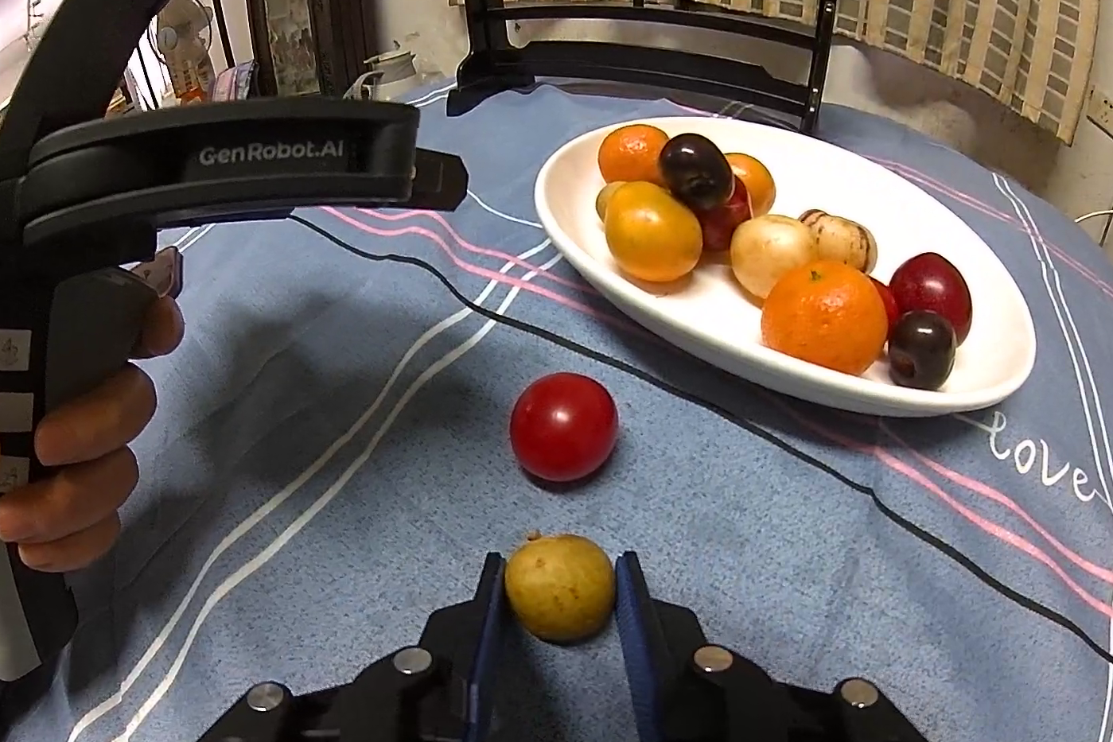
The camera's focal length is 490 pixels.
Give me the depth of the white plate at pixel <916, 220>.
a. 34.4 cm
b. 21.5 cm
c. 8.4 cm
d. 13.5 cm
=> b
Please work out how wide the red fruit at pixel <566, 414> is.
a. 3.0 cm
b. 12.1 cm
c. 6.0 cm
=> a
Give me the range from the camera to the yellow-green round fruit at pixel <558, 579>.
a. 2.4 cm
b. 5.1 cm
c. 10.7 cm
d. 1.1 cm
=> c
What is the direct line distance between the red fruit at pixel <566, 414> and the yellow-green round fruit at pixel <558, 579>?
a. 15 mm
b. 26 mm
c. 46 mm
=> c
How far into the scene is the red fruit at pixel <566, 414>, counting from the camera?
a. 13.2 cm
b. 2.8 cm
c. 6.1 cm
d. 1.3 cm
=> a
